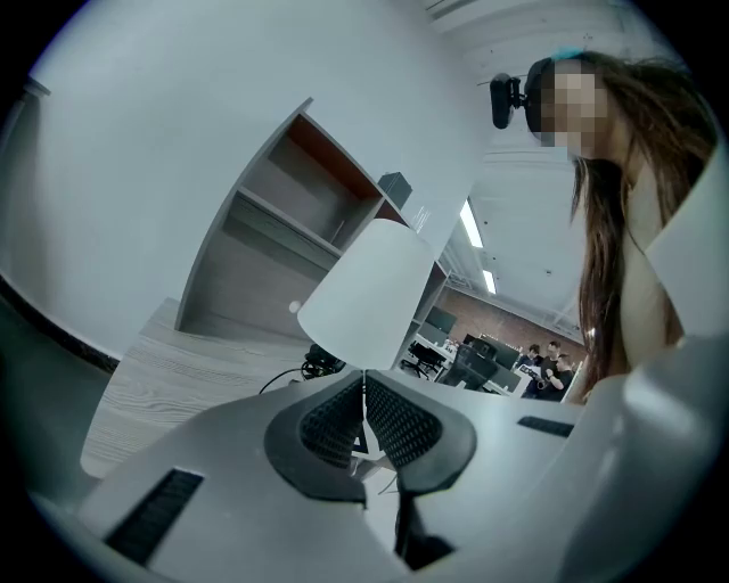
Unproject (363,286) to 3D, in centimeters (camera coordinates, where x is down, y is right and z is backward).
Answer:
(-0.4, 0.0, -19.1)

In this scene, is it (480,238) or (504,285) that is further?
(504,285)

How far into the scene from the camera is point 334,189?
0.482 meters

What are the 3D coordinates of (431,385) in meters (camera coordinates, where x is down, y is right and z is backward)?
(0.052, 0.037, -0.084)

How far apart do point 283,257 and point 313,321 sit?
365 millimetres

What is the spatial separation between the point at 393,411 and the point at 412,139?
0.890m

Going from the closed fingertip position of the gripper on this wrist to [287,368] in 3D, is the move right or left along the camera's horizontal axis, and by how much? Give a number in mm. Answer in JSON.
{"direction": "left", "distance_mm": 208}

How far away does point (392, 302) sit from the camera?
0.192 m

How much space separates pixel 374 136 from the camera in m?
0.491

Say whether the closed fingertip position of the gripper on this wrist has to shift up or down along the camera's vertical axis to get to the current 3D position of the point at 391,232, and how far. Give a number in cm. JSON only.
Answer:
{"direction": "up", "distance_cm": 12.3}

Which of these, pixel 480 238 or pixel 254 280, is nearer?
pixel 254 280

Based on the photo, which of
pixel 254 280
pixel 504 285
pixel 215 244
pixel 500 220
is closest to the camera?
pixel 215 244

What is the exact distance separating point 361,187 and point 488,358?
2088 mm

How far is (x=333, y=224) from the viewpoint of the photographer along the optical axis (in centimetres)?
52.6

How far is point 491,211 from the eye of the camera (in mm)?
2069

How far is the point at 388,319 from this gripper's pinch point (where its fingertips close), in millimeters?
85

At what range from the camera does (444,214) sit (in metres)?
0.869

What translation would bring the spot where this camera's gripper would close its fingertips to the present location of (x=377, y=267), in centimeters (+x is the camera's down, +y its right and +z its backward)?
(-8.0, 0.8, -8.6)

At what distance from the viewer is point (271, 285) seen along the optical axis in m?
0.482

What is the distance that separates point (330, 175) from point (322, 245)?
24.1cm

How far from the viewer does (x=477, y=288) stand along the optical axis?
4.576 meters

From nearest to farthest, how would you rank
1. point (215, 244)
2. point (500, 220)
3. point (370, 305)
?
point (370, 305)
point (215, 244)
point (500, 220)

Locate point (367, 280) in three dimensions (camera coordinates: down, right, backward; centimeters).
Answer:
(-1.1, 0.4, -19.3)

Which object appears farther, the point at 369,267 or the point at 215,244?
the point at 215,244

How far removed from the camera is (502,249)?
267.3cm

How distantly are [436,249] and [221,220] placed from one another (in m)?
0.963

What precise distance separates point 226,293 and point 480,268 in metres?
4.789
